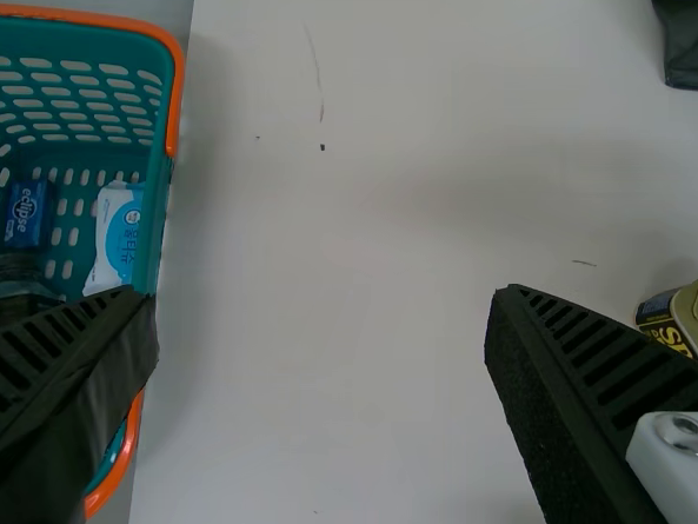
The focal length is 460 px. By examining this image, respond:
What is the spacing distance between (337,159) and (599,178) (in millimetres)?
253

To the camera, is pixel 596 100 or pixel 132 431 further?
pixel 596 100

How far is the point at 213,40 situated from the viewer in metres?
0.433

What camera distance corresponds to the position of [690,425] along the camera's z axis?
64 mm

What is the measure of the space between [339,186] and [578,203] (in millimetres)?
225

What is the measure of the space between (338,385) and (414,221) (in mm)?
154

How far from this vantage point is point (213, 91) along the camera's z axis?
420 mm

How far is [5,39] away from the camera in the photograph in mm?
387

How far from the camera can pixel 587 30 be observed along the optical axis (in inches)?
18.93

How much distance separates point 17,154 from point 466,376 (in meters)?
0.529

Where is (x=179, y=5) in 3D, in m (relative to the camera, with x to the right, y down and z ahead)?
(-0.200, -0.302, 0.535)

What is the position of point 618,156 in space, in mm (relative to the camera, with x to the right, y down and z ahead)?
(265, -104, 444)

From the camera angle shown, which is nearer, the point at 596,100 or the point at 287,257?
the point at 287,257

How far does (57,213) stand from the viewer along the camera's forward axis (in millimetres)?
515

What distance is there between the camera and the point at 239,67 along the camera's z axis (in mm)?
428

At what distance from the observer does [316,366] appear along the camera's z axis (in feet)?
1.200

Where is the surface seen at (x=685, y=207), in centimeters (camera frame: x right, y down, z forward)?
(32.6, -5.2, 43.6)

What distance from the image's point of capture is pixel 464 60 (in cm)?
45.5

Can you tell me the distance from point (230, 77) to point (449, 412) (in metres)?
0.354

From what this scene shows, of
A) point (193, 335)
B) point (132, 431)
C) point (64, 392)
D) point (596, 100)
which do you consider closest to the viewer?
point (64, 392)

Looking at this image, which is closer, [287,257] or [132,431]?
[132,431]

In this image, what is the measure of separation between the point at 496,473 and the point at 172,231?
12.83 inches

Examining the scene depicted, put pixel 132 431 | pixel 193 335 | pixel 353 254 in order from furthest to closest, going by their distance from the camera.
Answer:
pixel 353 254 → pixel 193 335 → pixel 132 431
